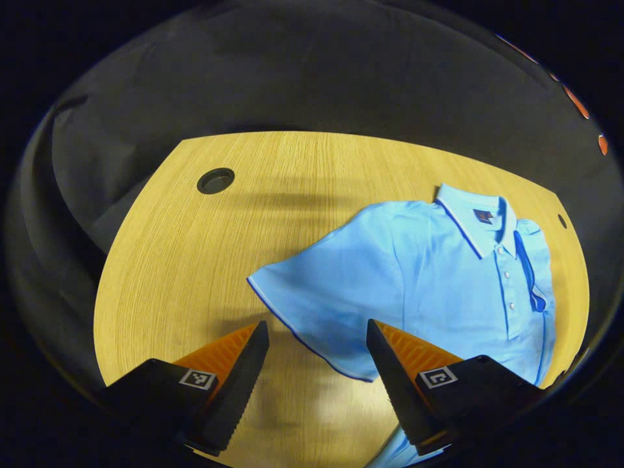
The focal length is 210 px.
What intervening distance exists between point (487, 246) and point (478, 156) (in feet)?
0.889

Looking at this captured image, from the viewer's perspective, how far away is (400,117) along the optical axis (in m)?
0.275

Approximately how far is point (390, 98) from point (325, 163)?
168 mm

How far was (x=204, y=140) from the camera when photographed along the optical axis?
319mm

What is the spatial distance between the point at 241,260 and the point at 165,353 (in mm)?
143

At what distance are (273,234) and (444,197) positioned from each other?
0.228m

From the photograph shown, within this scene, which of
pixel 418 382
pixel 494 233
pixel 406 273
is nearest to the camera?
pixel 418 382

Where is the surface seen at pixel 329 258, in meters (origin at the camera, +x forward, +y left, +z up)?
(0.195, -0.016, -0.026)

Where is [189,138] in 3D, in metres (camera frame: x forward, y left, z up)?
(0.332, 0.252, 0.223)

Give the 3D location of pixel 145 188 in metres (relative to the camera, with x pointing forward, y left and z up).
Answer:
(0.253, 0.272, 0.086)

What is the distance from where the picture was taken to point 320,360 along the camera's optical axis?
5.67 inches

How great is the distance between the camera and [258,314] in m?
0.166

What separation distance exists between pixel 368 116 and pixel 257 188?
230 millimetres

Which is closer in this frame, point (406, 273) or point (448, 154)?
point (406, 273)

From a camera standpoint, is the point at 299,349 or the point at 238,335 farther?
the point at 299,349

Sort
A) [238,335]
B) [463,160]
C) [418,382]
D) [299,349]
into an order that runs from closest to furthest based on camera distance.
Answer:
[418,382], [238,335], [299,349], [463,160]

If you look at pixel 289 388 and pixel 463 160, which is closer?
pixel 289 388

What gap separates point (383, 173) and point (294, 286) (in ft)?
0.679

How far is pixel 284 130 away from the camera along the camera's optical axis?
1.104ft

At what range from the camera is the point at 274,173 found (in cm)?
26.2

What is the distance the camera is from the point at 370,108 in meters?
0.269

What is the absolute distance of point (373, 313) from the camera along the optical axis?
0.165 m

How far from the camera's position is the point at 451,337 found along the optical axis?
0.144 metres
